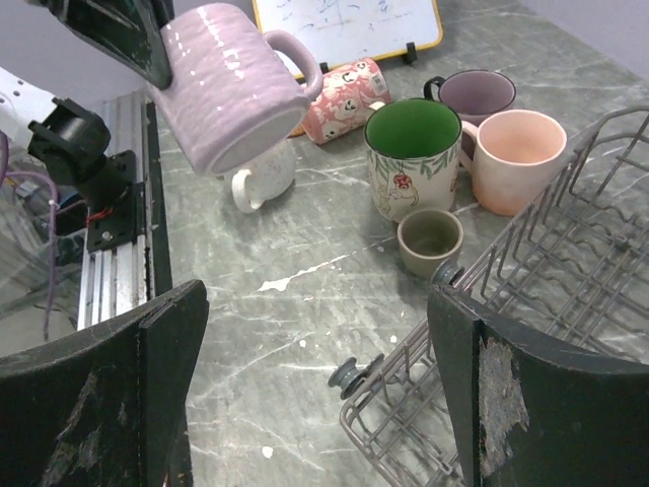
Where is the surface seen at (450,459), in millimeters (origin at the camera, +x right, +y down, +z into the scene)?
(100, 185, 335)

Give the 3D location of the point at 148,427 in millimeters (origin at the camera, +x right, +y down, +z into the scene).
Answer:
(-47, 48, 102)

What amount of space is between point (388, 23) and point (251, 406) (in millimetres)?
615

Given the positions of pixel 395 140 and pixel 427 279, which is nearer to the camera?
pixel 427 279

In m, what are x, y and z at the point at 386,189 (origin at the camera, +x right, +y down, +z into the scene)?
(0.061, -0.057, 0.445)

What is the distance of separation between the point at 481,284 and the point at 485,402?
34.8 cm

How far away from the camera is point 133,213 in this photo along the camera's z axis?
574 mm

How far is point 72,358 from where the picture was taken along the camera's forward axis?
0.257 ft

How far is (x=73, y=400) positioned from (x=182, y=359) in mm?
50

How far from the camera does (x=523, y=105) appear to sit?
1.878 ft

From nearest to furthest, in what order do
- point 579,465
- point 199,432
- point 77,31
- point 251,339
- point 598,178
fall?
1. point 579,465
2. point 77,31
3. point 199,432
4. point 251,339
5. point 598,178

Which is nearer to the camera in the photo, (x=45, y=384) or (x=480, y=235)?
(x=45, y=384)

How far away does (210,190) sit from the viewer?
0.586 metres

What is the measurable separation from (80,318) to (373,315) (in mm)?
362

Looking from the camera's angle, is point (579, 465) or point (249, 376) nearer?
point (579, 465)

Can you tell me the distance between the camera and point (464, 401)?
0.351 ft

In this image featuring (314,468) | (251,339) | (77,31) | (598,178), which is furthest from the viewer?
(598,178)

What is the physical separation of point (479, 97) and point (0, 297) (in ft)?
3.953

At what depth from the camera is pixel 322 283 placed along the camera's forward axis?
0.459 m

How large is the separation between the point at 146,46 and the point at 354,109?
1.104ft

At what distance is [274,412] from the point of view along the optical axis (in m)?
0.385

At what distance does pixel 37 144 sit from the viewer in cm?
47.7

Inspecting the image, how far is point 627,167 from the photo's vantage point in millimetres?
477
